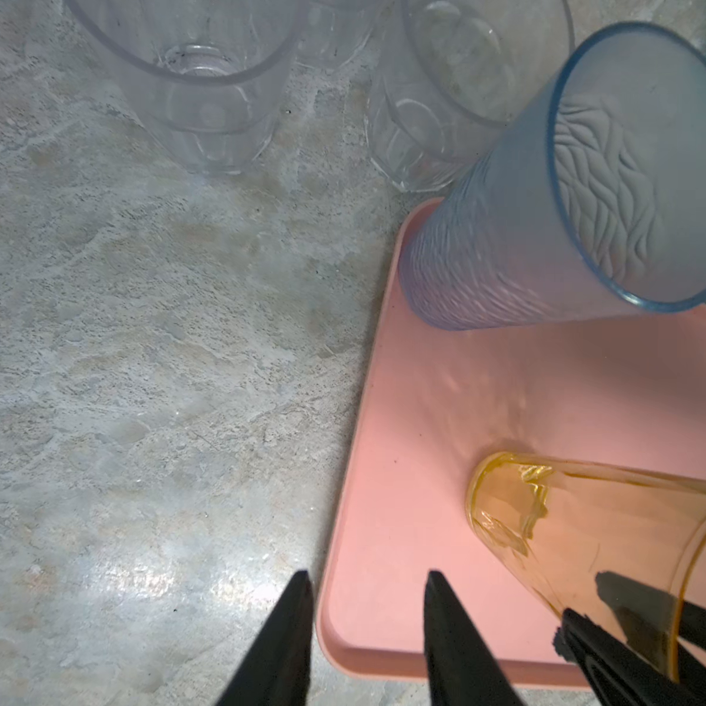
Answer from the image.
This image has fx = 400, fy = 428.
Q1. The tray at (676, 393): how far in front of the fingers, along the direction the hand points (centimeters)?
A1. 20.1 cm in the pointing direction.

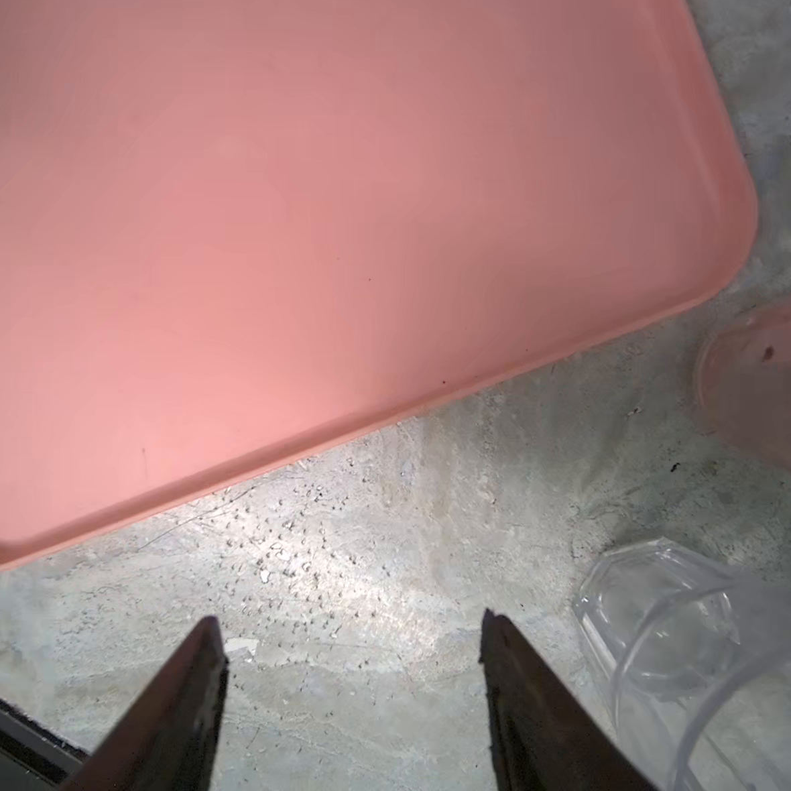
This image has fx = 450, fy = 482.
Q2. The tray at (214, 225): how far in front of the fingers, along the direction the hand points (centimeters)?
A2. 15.7 cm in the pointing direction.

